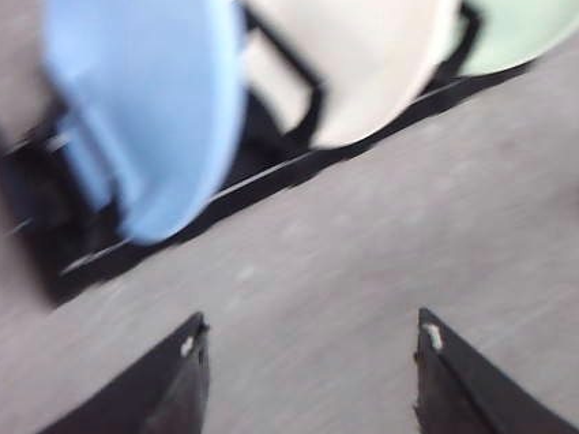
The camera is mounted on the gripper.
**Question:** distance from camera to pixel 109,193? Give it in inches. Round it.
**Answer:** 14 in

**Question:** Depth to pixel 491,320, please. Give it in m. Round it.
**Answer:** 0.38 m

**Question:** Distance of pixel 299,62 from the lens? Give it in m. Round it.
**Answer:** 0.40 m

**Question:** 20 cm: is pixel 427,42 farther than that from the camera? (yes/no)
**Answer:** yes

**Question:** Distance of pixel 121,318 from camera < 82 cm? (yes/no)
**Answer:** yes

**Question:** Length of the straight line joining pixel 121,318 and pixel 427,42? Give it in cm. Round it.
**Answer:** 24 cm

